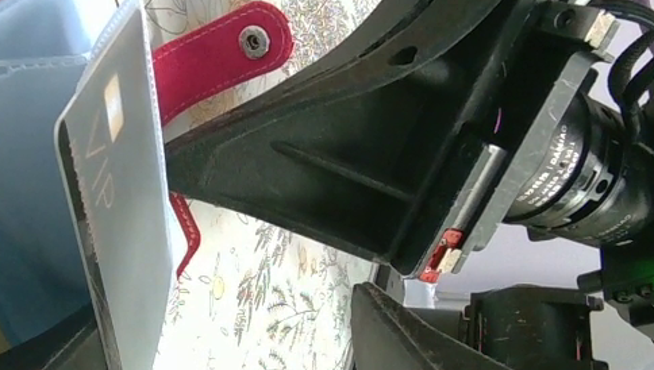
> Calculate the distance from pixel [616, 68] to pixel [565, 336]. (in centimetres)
22.8 cm
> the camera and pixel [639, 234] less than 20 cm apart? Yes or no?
no
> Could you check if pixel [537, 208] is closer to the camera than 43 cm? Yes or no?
yes
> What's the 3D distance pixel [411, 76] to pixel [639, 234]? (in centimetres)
14.3 cm
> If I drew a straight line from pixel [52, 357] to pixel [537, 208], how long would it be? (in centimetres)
18.6 cm
